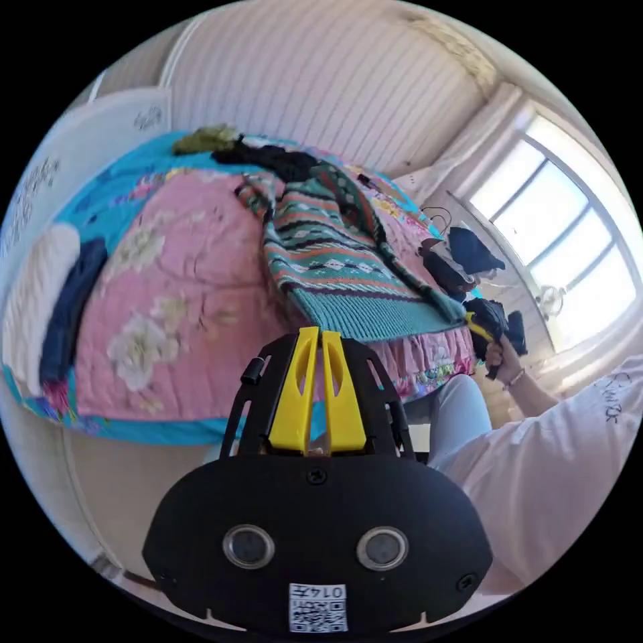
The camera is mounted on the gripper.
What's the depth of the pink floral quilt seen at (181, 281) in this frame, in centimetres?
About 29.4 cm.

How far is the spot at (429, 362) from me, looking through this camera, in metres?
About 0.504 m.

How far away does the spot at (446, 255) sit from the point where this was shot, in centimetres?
About 73.2 cm.

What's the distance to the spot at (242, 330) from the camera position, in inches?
About 12.4 in.

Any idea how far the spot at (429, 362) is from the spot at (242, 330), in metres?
About 0.503 m.

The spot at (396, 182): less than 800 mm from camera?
Nope.

